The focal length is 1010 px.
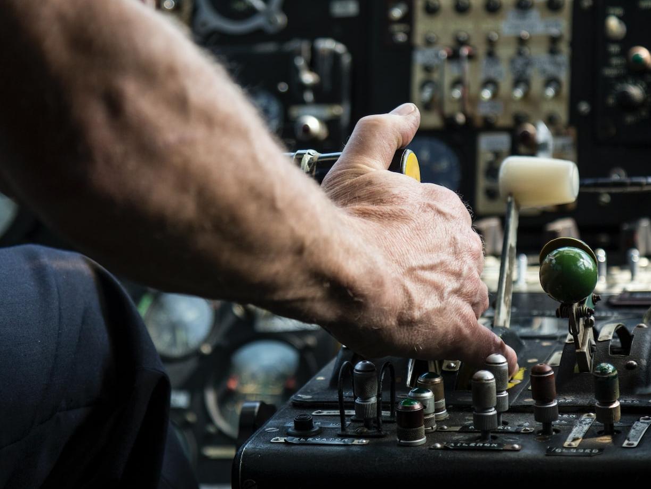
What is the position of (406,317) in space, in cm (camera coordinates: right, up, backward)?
(6, -5, -74)

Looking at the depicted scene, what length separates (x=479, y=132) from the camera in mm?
2962

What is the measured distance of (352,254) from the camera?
0.66m

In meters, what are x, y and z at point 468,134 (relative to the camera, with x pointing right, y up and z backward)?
(0.42, 0.32, -2.97)

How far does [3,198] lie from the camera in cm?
320

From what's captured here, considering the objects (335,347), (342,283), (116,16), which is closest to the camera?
(116,16)

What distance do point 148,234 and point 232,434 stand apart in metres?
2.47

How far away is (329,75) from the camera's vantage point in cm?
307

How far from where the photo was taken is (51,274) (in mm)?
829

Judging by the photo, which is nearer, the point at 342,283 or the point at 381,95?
the point at 342,283

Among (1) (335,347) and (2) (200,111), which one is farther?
(1) (335,347)

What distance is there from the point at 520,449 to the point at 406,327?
4.6 inches

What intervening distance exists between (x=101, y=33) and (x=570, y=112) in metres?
2.56

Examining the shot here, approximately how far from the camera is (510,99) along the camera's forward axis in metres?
2.95

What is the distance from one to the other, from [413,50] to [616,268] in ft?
4.38

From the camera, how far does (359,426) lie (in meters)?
0.81

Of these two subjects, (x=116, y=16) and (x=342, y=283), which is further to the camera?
(x=342, y=283)

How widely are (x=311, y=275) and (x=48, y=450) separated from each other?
295mm

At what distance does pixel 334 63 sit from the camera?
3.07 meters

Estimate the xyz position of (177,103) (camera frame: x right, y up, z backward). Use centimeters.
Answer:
(-7, 7, -50)

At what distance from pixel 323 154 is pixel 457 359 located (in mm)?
206

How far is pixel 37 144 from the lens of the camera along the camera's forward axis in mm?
472

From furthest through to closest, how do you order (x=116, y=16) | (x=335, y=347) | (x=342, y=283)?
1. (x=335, y=347)
2. (x=342, y=283)
3. (x=116, y=16)
